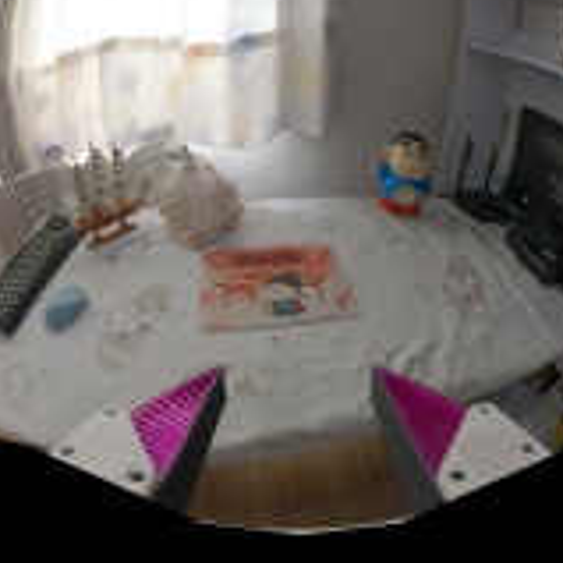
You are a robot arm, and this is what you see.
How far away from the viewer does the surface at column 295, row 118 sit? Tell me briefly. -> Its depth is about 81.1 cm.
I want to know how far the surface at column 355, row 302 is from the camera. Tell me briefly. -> The surface at column 355, row 302 sits about 52.5 cm away.
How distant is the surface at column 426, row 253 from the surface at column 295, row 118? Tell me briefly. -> It comes to 53.0 cm.
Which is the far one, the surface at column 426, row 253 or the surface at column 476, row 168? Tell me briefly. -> Probably the surface at column 476, row 168.
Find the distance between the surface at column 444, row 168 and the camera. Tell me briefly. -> Roughly 99.2 cm from the viewpoint.
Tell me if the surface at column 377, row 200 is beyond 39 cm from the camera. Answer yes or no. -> yes
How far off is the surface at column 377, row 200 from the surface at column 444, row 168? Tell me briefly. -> About 43.5 cm apart.
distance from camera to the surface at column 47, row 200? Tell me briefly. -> Its depth is about 77.6 cm.
